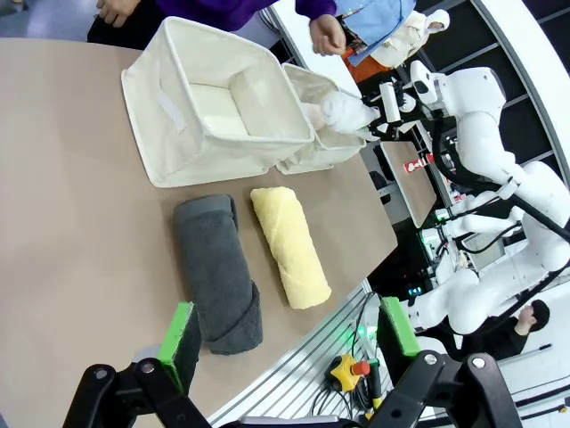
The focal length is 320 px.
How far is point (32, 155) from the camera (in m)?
0.300
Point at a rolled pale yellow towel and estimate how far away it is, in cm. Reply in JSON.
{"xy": [289, 244], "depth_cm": 53.9}
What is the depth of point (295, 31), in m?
1.186
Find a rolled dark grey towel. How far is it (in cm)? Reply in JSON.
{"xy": [218, 275], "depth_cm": 38.7}
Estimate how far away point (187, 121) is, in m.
0.381
